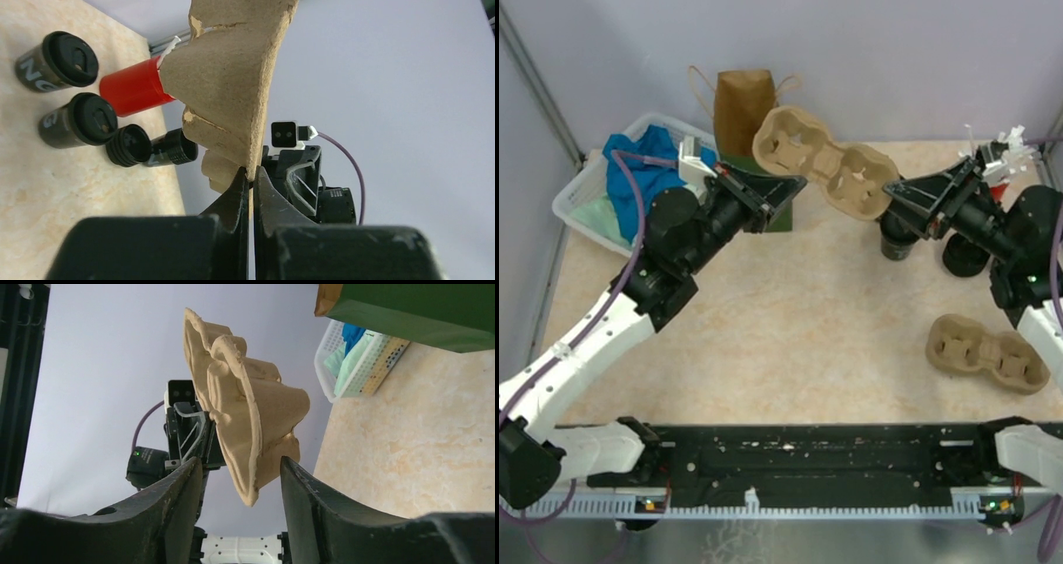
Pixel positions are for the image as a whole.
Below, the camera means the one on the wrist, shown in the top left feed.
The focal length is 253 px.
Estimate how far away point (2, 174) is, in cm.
35.7
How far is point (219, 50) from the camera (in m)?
0.127
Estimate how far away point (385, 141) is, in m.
0.696
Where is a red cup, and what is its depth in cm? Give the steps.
Position in the image: (131, 87)
Edge pixels: (126, 68), (143, 110)
Apparent span = sqrt((143 - 126)^2 + (110 - 68)^2) = 45 px
True span ≈ 9.9 cm
Distance = focal length * true span / apparent span = 253 * 9.9 / 45 = 55.7 cm
